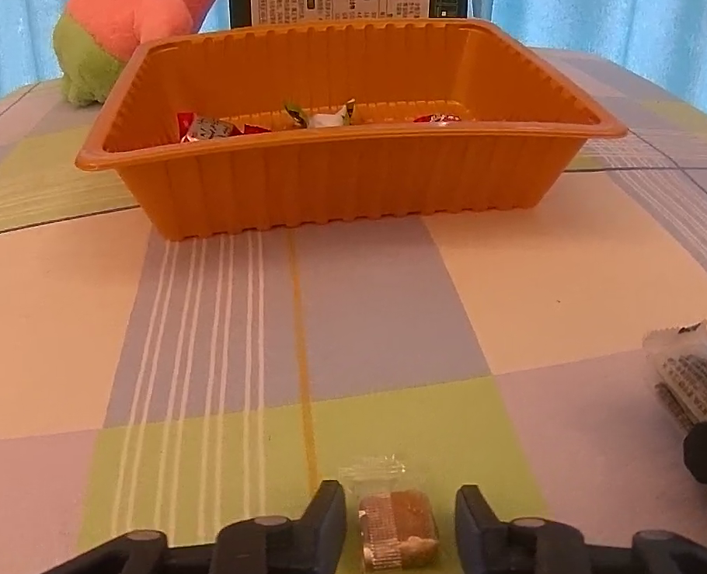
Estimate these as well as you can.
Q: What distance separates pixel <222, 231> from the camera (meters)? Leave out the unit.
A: 0.298
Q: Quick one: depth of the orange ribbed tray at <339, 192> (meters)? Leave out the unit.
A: 0.287
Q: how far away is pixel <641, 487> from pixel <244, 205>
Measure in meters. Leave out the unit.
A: 0.218
